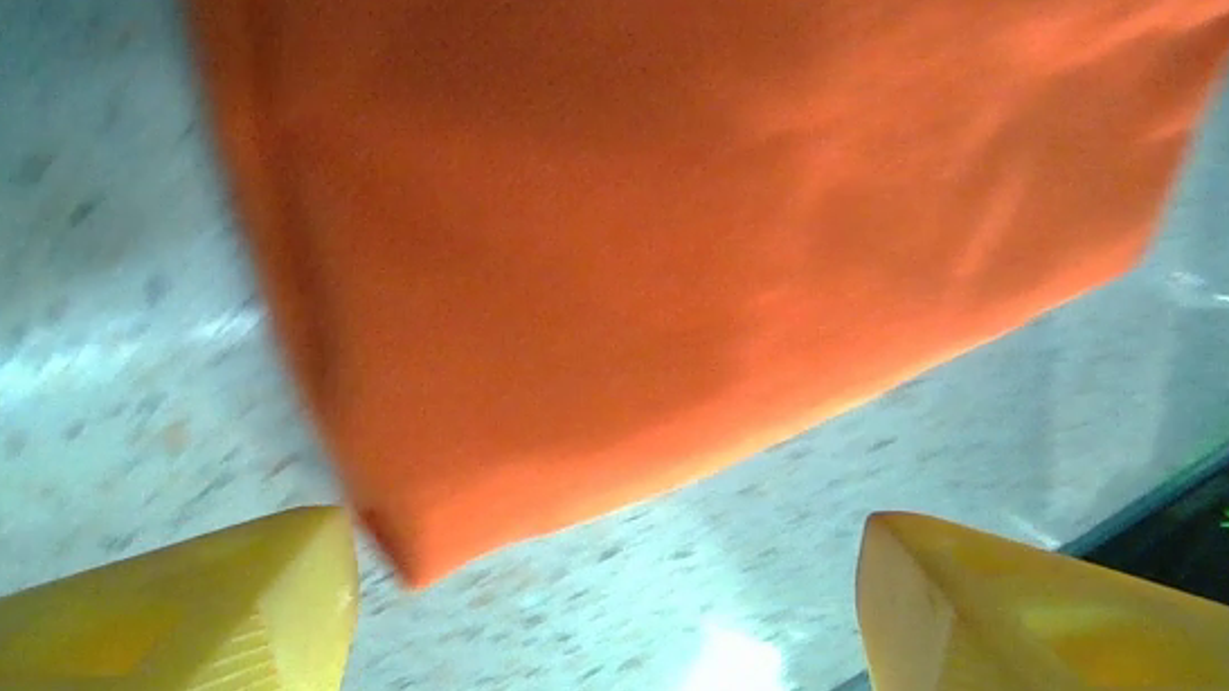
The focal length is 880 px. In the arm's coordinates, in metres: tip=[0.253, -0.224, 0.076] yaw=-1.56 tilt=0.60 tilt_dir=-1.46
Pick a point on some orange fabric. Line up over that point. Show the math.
Orange fabric: pixel (694, 61)
Where the gripper would land: (417, 353)
Error right in the image ≈ 0.045 m
Error up in the image ≈ 0.040 m
Image right, in the arm's axes = (cos(yaw), sin(yaw)) = (cos(-1.56), sin(-1.56)) = (0.011, -1.000)
Image up, in the arm's axes = (-sin(yaw), cos(yaw)) = (1.000, 0.011)
Move = error right * image right + error up * image up = 0.045 * (0.011, -1.000) + 0.040 * (1.000, 0.011) = (0.040, -0.045) m
Goal = tip + move = (0.253, -0.224) + (0.040, -0.045) = (0.293, -0.269) m
Distance to move = sqrt(0.040^2 + (-0.045)^2) = 0.060 m
Lined up already (within 0.02 m)? 0.060 >= 0.02, so no
